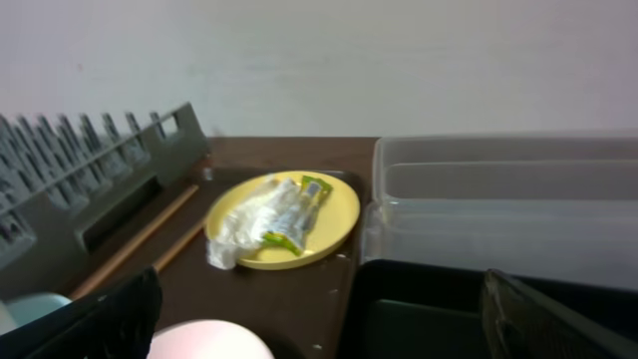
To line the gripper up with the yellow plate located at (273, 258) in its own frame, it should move 4.6 centimetres left and 14.8 centimetres down.
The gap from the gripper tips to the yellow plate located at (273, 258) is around 25.6 centimetres.
